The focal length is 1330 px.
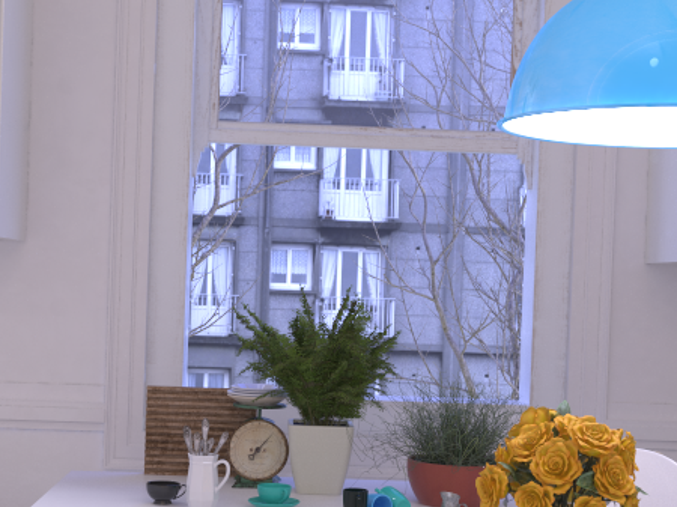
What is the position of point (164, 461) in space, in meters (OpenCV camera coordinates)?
(-0.46, 0.55, 3.52)

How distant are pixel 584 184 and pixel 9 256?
1.68 m

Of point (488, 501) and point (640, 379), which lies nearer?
point (488, 501)

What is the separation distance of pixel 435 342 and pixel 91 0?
12.4 feet

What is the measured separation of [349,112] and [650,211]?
93cm

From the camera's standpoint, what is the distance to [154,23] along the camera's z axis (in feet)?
12.7

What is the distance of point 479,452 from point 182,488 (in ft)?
2.44

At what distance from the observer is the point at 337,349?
3.28 meters

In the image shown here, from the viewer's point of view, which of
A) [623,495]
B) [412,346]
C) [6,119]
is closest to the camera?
[623,495]

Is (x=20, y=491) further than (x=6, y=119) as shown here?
Yes

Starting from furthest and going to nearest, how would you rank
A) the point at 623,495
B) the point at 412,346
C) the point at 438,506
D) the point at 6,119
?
the point at 412,346 → the point at 6,119 → the point at 438,506 → the point at 623,495

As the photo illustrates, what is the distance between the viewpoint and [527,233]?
4.07 meters

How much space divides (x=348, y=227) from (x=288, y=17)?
10.7 feet

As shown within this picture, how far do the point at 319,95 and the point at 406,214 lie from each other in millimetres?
3250

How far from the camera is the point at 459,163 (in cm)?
726

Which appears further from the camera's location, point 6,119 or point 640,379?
point 640,379

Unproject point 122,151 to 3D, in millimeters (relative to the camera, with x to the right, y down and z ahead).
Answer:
(-621, -293, 3839)

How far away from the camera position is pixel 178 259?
3.89 m

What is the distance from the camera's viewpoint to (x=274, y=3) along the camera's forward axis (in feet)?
13.2

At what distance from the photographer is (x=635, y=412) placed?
3.89m

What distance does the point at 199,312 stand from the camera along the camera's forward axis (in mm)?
7177

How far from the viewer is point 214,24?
401cm

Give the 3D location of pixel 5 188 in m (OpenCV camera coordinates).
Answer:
(-0.88, -0.17, 3.53)
